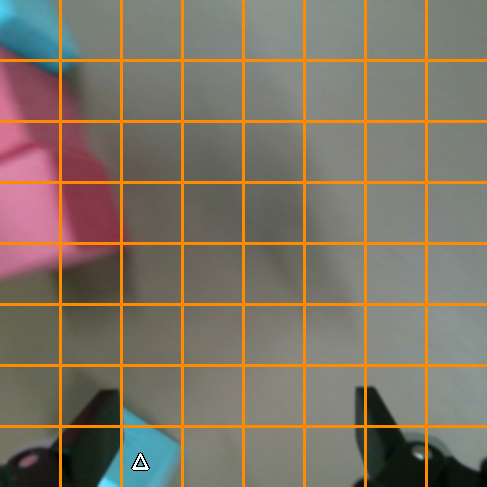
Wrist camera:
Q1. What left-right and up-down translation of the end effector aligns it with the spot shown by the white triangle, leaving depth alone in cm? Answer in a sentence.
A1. Move 6.5 cm left and 7.8 cm down.

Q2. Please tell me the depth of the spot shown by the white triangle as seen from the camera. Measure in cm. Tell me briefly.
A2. About 24.0 cm from the camera.

